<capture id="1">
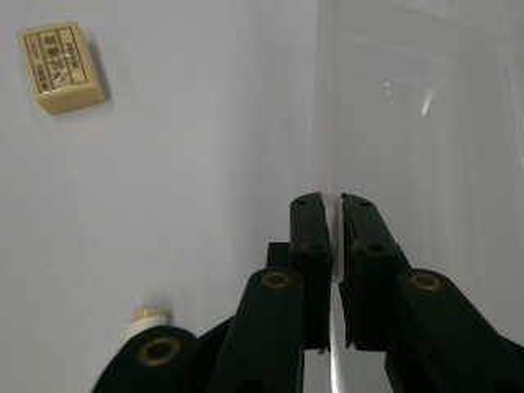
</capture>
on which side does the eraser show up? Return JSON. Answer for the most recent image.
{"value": "left"}

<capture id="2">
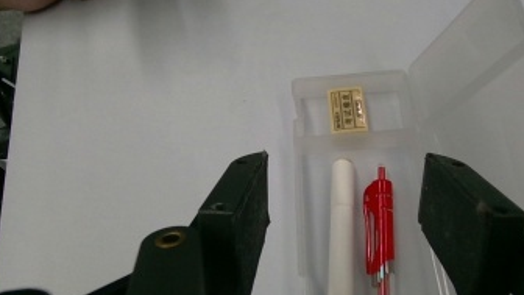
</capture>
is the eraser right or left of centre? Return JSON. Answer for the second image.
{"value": "right"}

